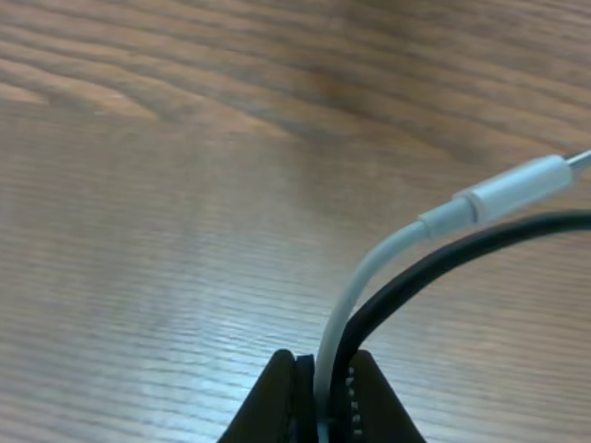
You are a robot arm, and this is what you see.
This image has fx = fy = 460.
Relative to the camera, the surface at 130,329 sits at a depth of 25.2 centimetres.
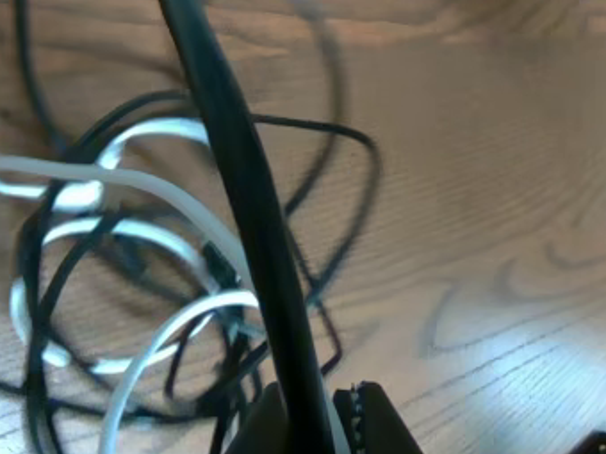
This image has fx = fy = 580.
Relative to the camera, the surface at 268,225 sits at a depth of 7.3 centimetres.
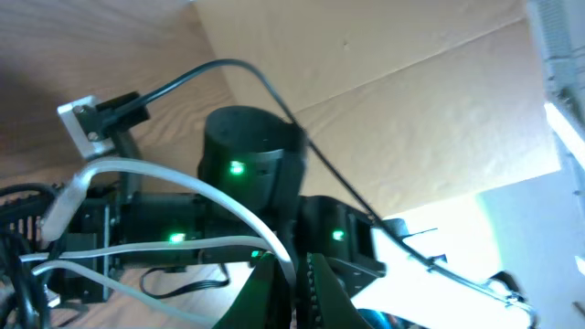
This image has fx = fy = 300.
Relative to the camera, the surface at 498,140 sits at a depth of 79.9 centimetres.
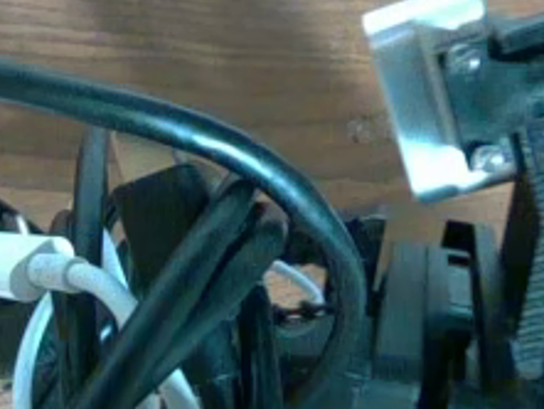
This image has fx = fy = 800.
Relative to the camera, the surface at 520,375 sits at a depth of 16.4 centimetres.
